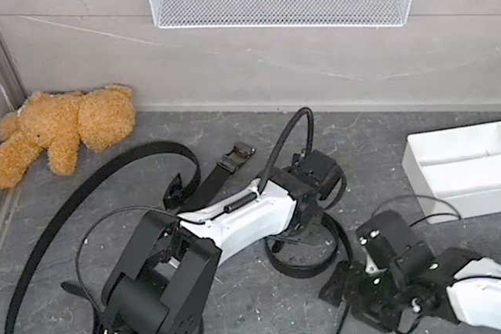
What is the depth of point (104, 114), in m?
1.08
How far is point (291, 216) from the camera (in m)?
0.74
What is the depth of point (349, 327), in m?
0.91
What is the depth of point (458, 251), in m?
0.68
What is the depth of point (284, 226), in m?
0.74
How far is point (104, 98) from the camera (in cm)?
110.7
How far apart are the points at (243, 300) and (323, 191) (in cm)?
25.5
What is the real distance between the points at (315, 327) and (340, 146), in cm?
39.4
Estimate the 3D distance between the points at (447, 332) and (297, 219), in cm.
36.1
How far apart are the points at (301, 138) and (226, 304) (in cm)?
40.0
